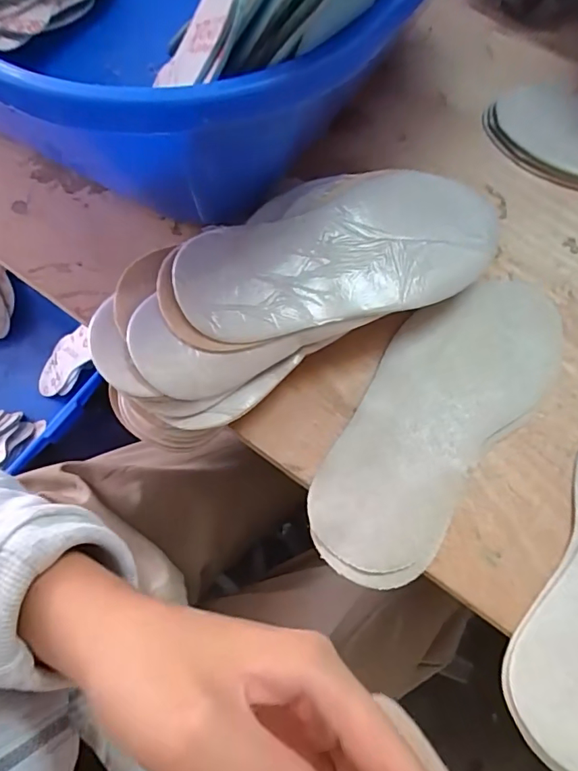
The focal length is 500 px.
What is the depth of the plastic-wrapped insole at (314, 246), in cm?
32.6
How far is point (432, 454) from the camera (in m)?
0.327
